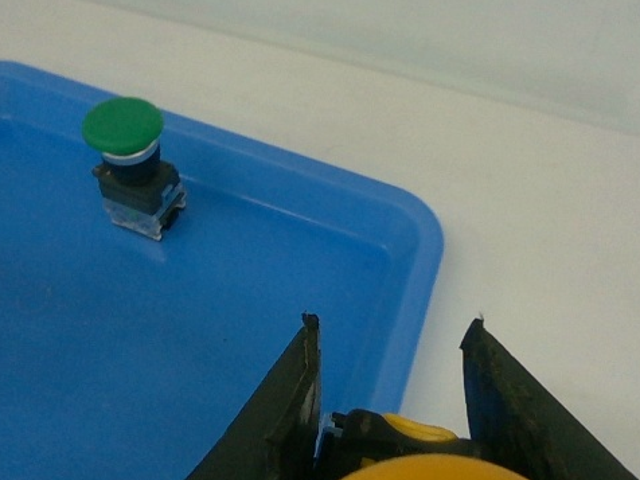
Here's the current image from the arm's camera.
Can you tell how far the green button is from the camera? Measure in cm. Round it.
25
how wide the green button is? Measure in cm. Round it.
4
